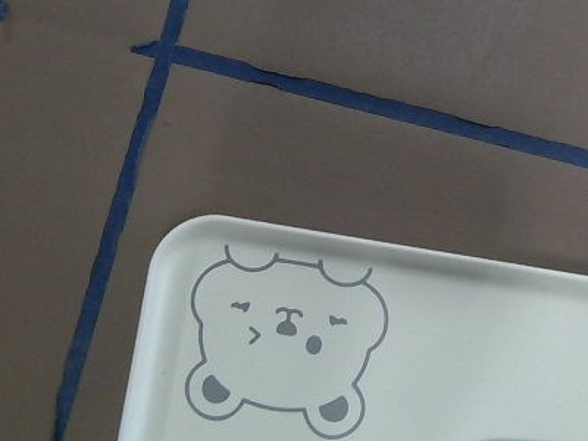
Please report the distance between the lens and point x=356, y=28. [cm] 36.7 cm.
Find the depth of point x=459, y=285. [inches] 13.9 in.
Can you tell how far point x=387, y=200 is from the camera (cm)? 35.9 cm.
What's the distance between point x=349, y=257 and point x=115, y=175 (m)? 0.131 m.
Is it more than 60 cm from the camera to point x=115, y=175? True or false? False.
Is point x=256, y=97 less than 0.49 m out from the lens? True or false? True.
